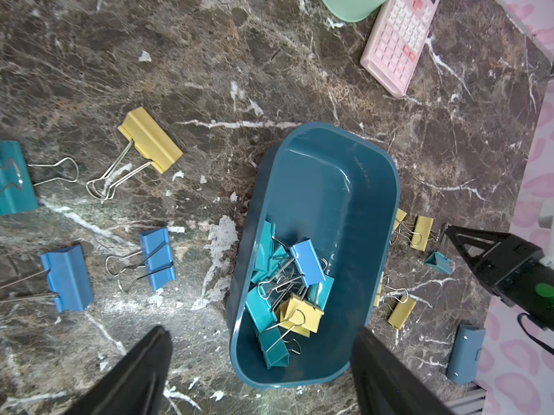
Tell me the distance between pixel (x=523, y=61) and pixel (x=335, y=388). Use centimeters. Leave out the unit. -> 65.7
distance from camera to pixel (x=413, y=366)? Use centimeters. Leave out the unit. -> 45.4
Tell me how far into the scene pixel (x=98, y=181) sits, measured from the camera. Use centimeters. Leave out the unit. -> 19.5
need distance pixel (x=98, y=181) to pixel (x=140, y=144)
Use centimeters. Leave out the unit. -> 4.7
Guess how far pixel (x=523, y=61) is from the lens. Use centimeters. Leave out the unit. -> 48.3
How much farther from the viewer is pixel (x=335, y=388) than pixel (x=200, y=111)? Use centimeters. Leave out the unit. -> 14.2
